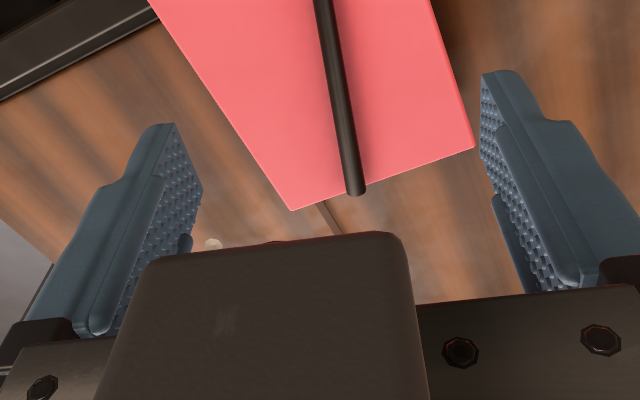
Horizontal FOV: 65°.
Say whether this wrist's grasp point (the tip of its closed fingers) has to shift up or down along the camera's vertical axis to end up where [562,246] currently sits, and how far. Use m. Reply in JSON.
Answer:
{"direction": "down", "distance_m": 0.028}

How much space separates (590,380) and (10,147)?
0.322 metres

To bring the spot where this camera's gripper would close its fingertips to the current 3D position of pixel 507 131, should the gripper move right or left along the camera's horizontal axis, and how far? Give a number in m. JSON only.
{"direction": "right", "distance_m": 0.042}

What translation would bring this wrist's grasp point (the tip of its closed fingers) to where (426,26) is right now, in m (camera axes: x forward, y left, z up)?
(0.043, -0.039, 0.049)

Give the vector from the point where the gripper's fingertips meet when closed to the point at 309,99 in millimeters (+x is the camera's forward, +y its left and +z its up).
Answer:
(65, 8, 25)

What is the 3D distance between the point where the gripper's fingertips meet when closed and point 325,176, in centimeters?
9.3

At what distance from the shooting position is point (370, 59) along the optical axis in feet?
0.687

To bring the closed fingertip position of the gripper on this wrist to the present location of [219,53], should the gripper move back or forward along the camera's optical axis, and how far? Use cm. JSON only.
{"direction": "forward", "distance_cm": 5.1}

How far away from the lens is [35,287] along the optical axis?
1.592 meters

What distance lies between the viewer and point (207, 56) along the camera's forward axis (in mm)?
209

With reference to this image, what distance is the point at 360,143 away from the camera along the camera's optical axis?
0.236 meters

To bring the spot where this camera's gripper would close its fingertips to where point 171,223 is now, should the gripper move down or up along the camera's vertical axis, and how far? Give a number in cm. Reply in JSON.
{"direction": "down", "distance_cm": 2.6}

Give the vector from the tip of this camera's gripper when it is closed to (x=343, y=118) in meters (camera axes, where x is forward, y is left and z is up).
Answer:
(0.059, -0.007, 0.015)

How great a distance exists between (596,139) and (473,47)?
0.320 feet

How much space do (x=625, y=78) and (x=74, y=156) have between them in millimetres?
310

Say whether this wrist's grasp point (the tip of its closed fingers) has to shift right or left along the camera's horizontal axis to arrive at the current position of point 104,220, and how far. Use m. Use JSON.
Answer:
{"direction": "left", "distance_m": 0.055}

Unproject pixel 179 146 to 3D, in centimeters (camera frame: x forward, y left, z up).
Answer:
(15.3, 4.3, 1.6)

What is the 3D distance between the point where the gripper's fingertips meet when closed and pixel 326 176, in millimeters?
93

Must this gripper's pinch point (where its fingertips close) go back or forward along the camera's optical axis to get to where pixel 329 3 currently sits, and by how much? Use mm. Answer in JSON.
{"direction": "forward", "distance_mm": 29}

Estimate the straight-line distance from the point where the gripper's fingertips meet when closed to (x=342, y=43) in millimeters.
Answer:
66
